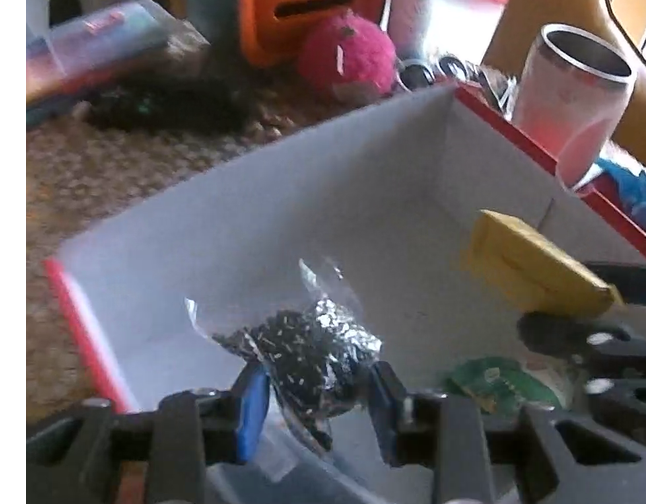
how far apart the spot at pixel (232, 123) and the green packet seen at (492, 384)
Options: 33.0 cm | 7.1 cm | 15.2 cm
33.0 cm
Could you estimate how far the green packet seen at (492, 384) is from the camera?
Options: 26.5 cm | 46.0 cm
26.5 cm
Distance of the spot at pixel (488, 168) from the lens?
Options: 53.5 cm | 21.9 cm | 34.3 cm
34.3 cm
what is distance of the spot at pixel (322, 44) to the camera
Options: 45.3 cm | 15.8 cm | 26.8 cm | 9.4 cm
45.3 cm
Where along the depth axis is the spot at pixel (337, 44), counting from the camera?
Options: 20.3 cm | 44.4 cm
44.4 cm
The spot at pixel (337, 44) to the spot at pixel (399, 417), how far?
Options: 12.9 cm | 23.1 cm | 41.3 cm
41.3 cm
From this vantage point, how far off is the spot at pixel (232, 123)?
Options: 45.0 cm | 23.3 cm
45.0 cm
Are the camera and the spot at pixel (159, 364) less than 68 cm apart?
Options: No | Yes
Yes
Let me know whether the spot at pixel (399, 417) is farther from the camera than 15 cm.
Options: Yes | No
No
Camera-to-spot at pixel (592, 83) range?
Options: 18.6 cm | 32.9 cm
32.9 cm
